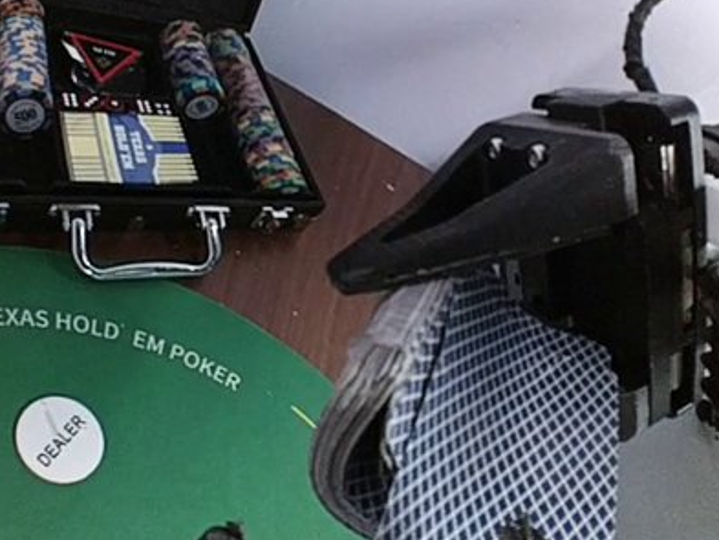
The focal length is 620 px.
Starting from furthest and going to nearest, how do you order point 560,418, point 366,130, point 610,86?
point 366,130 → point 610,86 → point 560,418

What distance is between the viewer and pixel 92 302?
0.345 meters

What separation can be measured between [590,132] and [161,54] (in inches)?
16.34

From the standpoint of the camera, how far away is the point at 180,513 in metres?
0.305

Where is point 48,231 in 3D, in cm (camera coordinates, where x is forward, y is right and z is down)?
(34.9, -19.3, -2.2)

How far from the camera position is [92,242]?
1.213 ft

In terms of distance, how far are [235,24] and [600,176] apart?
472 mm

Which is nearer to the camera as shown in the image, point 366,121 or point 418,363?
point 418,363

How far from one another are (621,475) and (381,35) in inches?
19.77

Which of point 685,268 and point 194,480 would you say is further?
point 194,480

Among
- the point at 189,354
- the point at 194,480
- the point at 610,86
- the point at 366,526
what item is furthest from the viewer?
the point at 610,86

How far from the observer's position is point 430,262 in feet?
0.483

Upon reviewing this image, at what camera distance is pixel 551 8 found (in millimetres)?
560

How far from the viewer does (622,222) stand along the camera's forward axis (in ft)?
0.509

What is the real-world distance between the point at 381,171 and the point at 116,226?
298 millimetres

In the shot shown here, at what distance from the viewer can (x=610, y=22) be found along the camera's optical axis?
559mm

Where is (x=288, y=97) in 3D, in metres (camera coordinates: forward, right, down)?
(0.587, -0.071, -0.169)

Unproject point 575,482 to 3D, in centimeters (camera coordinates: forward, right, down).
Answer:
(13.2, 5.0, 5.0)

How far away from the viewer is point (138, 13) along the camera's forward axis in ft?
1.511

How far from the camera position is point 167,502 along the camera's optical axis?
0.304 m

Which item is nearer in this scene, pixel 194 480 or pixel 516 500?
pixel 516 500

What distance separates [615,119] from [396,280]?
0.248ft

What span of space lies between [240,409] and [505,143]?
0.837 feet
